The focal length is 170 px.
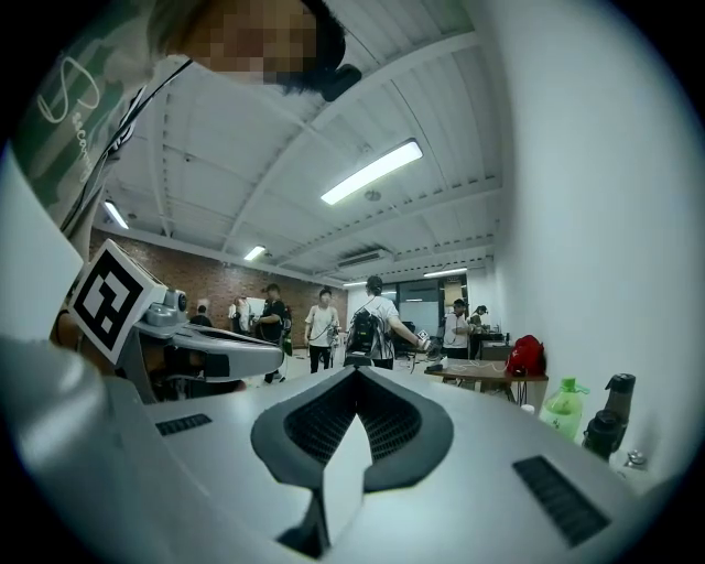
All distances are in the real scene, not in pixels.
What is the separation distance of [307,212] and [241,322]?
3050 mm

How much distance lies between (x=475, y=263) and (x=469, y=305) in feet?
3.779

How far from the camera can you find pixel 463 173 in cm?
167.7

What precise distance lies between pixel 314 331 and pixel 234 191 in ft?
8.162

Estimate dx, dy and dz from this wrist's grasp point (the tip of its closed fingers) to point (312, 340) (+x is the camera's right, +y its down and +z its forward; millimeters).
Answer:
(-649, 770, 2276)

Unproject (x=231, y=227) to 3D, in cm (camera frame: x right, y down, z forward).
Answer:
(-260.1, -122.8, 291.2)

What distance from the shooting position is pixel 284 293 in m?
4.837

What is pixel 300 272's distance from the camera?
16.618 ft

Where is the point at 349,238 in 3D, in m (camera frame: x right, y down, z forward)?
(-0.139, -1.043, 3.566)

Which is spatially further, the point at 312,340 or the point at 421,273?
the point at 421,273

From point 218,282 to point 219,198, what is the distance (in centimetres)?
244.8

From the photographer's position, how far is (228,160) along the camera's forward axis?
1.472 meters

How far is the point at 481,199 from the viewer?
6.728ft

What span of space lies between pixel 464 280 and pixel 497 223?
1.991m

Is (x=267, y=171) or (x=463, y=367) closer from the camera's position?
(x=463, y=367)

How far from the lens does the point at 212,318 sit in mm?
3371

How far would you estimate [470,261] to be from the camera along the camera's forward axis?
402.4cm

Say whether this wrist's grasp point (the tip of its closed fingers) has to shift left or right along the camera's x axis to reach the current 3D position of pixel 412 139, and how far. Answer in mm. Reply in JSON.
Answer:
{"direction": "right", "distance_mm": 454}

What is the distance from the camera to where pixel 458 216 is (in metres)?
2.576

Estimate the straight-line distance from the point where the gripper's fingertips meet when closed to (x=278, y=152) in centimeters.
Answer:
230.4

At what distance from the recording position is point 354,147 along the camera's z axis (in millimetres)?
1496

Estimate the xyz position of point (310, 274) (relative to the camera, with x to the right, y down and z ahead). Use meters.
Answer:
(-1.456, -0.353, 5.150)

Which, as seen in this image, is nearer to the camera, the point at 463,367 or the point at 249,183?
the point at 463,367

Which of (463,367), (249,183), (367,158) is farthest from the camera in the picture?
(249,183)

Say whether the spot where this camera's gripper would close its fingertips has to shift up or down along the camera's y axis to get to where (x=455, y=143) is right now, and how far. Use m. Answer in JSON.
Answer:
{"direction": "up", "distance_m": 1.583}

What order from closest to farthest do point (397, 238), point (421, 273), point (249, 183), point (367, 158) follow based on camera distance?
1. point (367, 158)
2. point (249, 183)
3. point (397, 238)
4. point (421, 273)

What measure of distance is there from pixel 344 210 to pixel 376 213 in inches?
21.53
